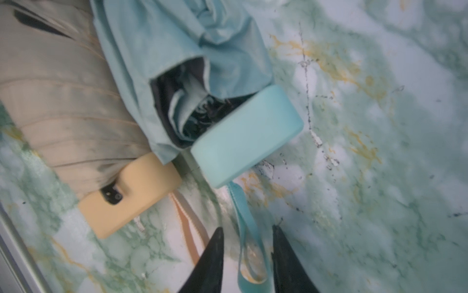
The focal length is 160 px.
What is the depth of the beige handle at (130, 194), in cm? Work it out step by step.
Real size ≈ 2.1 cm
Endpoints: (118, 176), (142, 211)
Apparent size = sqrt((142 - 118)^2 + (211 - 176)^2) = 42 px
Distance = focal length * real size / apparent size = 160 * 2.1 / 42 = 8.0 cm
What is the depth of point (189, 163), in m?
0.11
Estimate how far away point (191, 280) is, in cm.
6.2
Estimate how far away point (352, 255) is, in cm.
10.1
